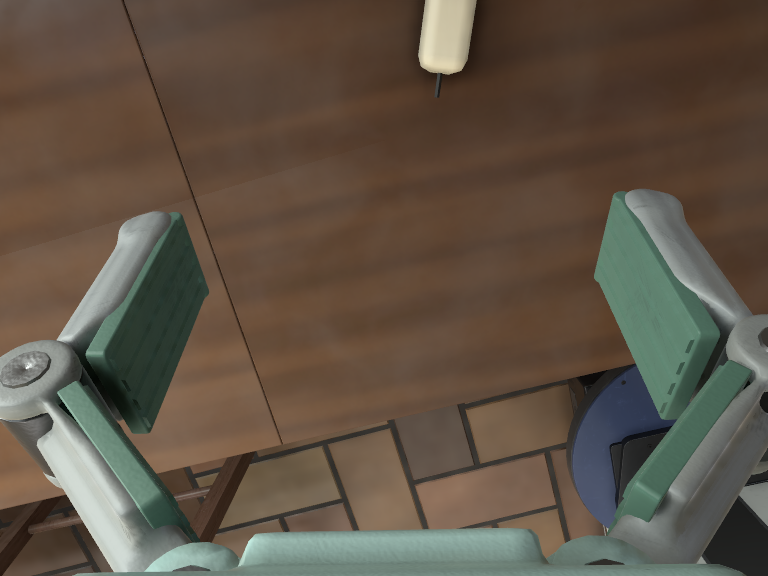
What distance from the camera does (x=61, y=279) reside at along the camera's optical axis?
278 mm

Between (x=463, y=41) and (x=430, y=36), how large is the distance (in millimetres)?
13

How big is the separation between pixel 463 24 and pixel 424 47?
0.057 ft

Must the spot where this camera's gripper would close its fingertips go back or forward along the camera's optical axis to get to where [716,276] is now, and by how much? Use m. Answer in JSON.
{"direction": "back", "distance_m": 0.033}

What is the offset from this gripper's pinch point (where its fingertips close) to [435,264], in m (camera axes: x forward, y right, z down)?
(0.141, 0.022, -0.001)

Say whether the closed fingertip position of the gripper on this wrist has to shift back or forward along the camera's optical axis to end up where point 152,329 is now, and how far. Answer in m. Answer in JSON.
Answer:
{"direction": "back", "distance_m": 0.023}

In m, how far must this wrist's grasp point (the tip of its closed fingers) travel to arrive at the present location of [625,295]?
0.052

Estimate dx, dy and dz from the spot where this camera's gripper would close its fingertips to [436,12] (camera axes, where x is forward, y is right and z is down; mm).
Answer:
(89, 18, -98)

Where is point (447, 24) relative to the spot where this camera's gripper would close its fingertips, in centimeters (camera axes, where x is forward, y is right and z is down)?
(9.0, 2.2, -9.4)

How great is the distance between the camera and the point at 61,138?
257 mm

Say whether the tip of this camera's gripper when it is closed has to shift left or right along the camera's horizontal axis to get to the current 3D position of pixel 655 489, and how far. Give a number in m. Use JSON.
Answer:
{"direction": "right", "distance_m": 0.032}

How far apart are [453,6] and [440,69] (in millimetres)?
24

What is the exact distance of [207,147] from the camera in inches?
10.20

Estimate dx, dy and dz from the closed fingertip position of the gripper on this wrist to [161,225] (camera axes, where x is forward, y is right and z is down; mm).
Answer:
(-12, -52, -3)

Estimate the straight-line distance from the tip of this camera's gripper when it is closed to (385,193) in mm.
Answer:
134

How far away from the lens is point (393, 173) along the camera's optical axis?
26.3 centimetres

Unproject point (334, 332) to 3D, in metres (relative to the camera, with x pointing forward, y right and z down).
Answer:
(0.287, -0.025, 0.023)

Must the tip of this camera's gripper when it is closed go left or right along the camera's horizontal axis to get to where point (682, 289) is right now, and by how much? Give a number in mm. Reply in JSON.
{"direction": "right", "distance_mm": 50}

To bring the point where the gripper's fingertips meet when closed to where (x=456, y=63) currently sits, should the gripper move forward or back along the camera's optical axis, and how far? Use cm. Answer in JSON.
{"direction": "forward", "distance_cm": 9.6}

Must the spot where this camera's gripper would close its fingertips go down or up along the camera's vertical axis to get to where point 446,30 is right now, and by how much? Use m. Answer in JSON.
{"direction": "up", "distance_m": 0.092}
